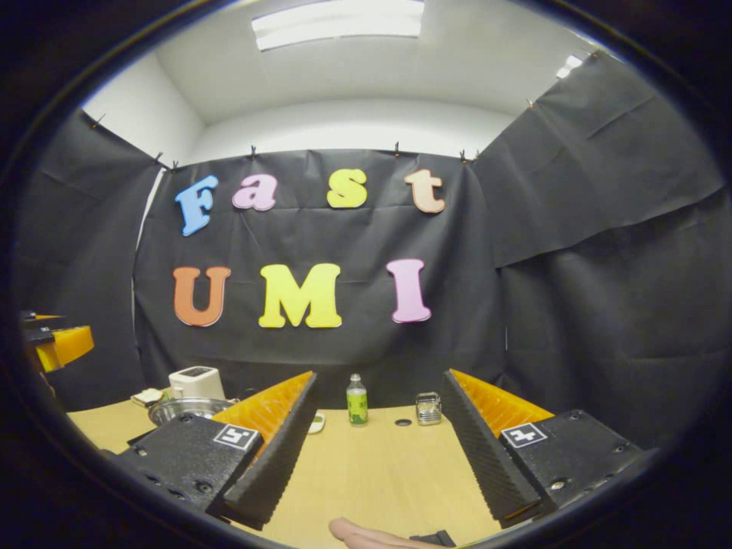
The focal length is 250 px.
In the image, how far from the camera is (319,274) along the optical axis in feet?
3.510

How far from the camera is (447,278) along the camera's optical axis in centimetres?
107.4

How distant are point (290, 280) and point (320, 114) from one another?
161.5 cm

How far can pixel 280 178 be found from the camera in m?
1.156

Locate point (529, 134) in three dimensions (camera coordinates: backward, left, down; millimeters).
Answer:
(-763, -750, -754)

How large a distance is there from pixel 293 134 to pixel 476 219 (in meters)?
1.460

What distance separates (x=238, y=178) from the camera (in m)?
1.081

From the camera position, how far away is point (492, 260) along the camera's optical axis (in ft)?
3.564

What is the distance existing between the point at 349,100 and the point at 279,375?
2539mm

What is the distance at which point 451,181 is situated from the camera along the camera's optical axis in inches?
49.26

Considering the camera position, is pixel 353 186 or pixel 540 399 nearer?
pixel 540 399

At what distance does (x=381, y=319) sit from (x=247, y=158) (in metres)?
1.221

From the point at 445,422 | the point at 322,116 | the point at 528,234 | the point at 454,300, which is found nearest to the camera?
the point at 445,422

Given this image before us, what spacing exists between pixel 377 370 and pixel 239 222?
1.000 metres

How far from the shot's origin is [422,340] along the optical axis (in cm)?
98.2

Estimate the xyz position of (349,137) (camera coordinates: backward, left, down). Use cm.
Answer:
(-156.2, 13.3, -116.3)

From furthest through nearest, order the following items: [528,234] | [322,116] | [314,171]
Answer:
[322,116] > [314,171] > [528,234]

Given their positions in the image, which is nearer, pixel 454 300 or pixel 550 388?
pixel 550 388

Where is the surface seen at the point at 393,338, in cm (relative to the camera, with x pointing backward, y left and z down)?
(-97.7, -11.1, 30.4)

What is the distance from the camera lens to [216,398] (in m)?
0.671

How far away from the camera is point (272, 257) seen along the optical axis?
1056mm

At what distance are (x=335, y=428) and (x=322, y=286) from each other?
65.9 centimetres
